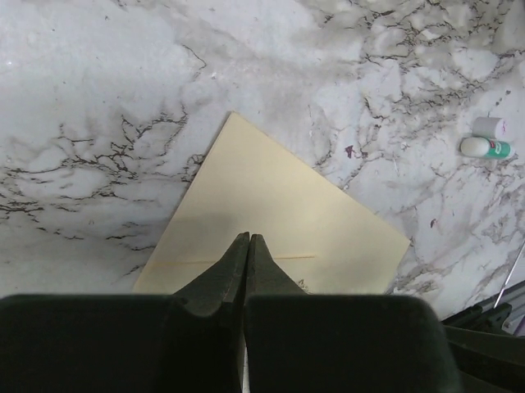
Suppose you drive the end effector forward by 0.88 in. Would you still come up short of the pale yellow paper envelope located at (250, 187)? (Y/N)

Y

